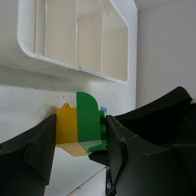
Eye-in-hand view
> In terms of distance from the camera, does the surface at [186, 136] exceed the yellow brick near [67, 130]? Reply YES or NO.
YES
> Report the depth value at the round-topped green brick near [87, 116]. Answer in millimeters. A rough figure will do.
141 millimetres
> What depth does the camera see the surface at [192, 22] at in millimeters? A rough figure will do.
761 millimetres
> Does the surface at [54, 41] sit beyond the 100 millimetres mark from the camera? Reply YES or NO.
YES
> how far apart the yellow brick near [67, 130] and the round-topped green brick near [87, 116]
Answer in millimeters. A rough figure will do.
22 millimetres
